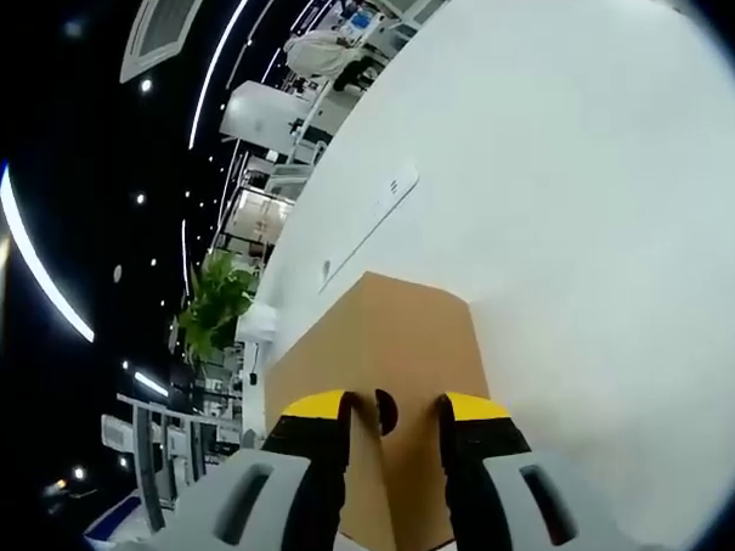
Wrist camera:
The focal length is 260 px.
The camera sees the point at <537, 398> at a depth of 11.5 centimeters.
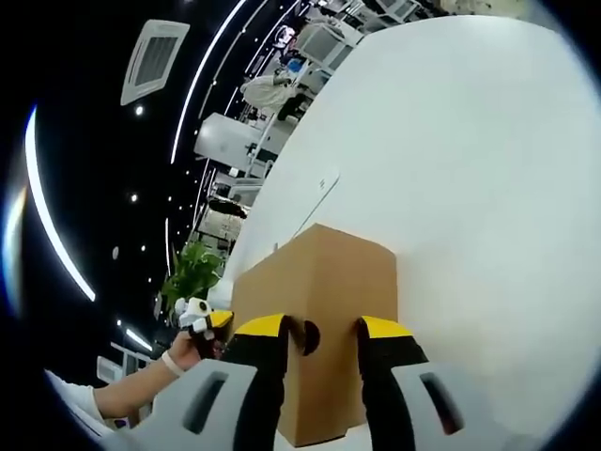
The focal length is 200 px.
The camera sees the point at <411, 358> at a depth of 6.2 centimeters.
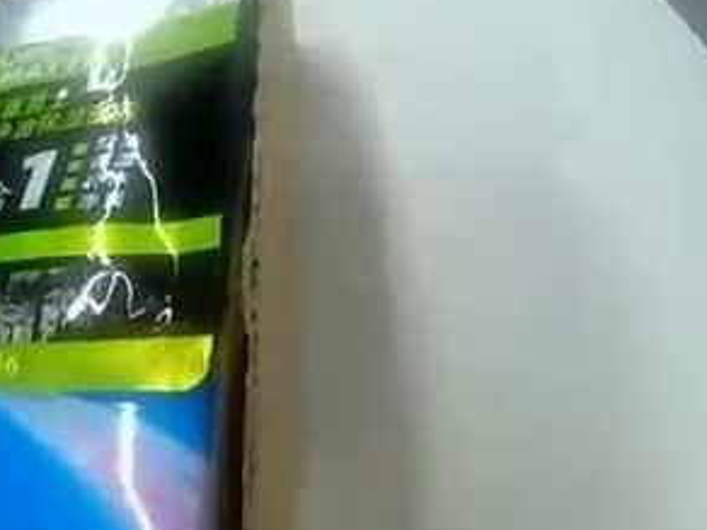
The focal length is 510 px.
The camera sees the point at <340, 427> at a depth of 12.9 centimeters.
